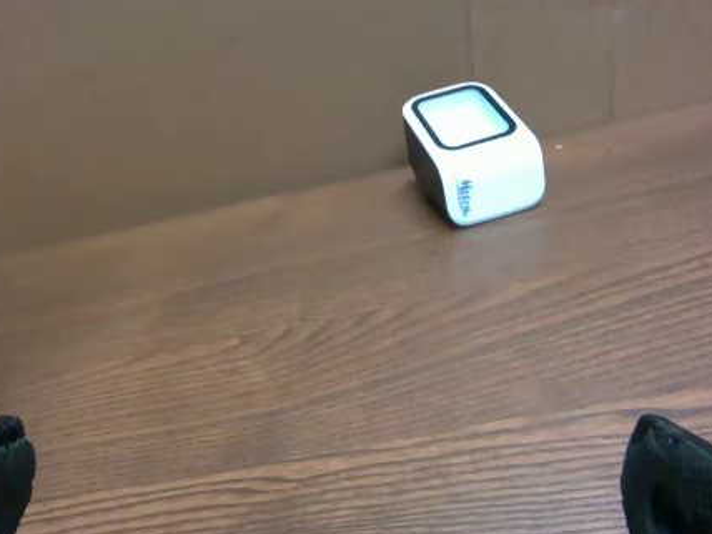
ok so the spot at (133, 318) and the spot at (676, 348), which one is further away from the camera in this shot
A) the spot at (676, 348)
B) the spot at (133, 318)
B
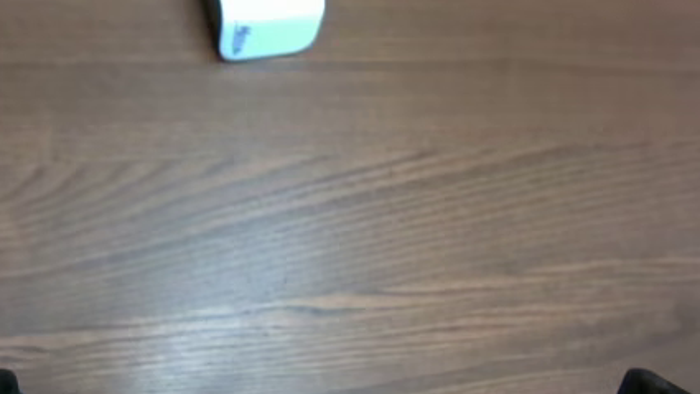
ok so the spot at (560, 274) and the spot at (567, 32), which one is further away from the camera in this shot
A) the spot at (567, 32)
B) the spot at (560, 274)
A
